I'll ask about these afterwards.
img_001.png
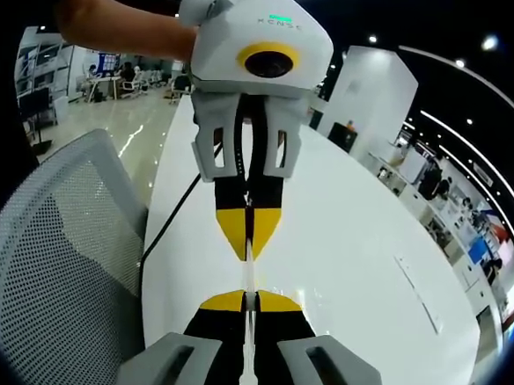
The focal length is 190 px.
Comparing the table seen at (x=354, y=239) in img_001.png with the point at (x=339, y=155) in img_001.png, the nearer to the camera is the table seen at (x=354, y=239) in img_001.png.
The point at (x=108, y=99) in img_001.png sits 335.9 centimetres from the camera.
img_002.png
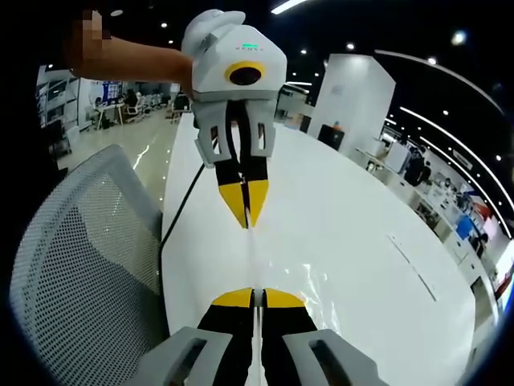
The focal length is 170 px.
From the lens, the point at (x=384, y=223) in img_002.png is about 47.7 centimetres away.
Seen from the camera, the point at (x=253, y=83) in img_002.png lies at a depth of 10.7 centimetres.
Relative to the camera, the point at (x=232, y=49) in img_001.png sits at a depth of 7.1 centimetres.
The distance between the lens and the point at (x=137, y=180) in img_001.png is 159.8 centimetres.
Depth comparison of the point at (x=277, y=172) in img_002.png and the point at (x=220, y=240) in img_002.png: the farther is the point at (x=277, y=172) in img_002.png.
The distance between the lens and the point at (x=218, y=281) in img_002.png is 22.0 centimetres.
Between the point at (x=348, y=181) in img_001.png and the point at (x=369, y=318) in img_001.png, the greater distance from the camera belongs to the point at (x=348, y=181) in img_001.png.
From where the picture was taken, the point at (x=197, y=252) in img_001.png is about 25.3 centimetres away.
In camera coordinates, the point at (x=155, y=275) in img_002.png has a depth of 21.7 centimetres.
